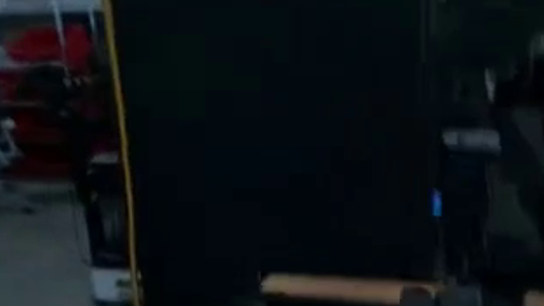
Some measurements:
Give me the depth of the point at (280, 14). about 1263mm
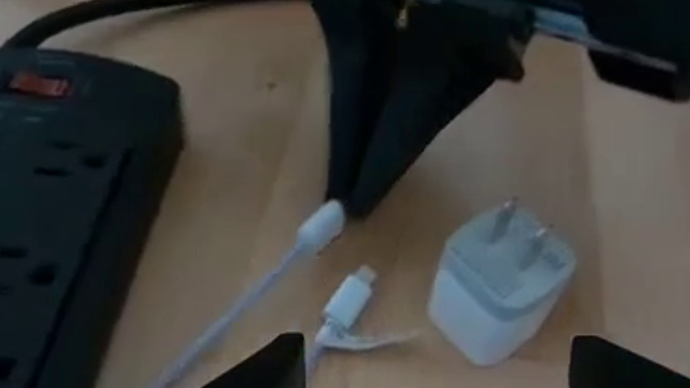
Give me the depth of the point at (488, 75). about 216mm
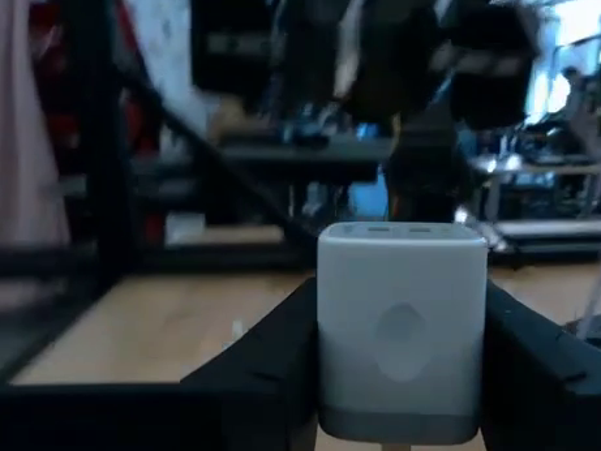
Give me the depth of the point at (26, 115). about 1857mm
